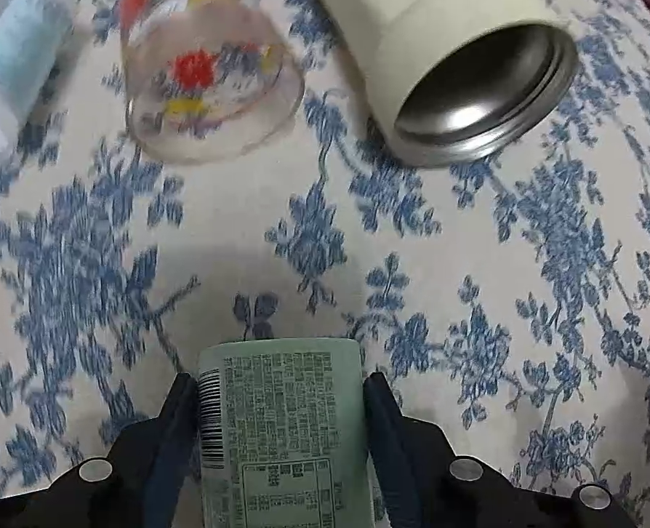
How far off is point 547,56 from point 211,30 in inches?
5.54

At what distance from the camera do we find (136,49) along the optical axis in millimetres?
133

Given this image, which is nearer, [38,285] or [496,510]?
[496,510]

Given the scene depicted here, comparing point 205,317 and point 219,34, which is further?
point 205,317

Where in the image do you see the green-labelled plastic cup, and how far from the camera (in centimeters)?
(283, 452), 10.1 centimeters

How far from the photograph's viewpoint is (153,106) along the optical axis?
179 mm

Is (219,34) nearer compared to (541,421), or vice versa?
(219,34)

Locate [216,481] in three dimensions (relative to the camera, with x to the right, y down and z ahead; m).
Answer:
(-0.026, 0.054, 0.100)

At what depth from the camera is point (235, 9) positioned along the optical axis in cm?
13.4

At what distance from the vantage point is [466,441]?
0.17 m

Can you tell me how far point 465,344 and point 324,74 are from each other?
5.61 inches

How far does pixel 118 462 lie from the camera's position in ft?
0.26

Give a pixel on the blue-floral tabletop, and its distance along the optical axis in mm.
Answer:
(65,252), 154 mm

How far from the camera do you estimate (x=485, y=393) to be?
0.18 meters

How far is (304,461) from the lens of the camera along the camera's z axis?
0.10m

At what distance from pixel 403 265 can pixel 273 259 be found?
54mm

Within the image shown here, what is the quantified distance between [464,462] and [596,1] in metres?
0.46

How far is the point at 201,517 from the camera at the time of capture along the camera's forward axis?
0.454 ft

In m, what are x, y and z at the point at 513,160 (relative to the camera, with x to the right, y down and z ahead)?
(0.101, -0.055, 0.218)
